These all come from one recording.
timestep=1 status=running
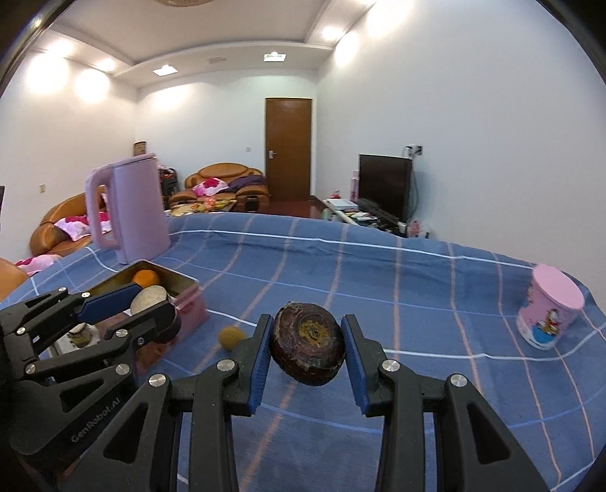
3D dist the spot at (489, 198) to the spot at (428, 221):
540 millimetres
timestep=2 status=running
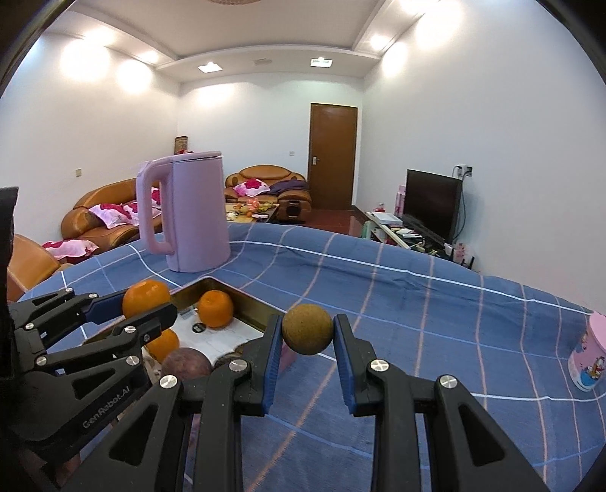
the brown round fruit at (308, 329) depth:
104 millimetres
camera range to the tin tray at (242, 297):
263 millimetres
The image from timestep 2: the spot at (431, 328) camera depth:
272 millimetres
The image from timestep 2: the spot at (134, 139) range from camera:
2435 millimetres
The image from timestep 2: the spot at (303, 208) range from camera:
3260 millimetres
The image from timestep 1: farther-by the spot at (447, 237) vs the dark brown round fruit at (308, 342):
1131 millimetres
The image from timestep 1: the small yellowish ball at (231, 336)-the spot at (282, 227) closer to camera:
the small yellowish ball at (231, 336)
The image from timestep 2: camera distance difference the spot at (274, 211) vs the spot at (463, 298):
2034 millimetres
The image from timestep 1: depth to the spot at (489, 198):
865 millimetres
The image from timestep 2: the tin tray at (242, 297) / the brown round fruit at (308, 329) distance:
176 millimetres
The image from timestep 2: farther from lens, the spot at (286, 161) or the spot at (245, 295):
the spot at (286, 161)
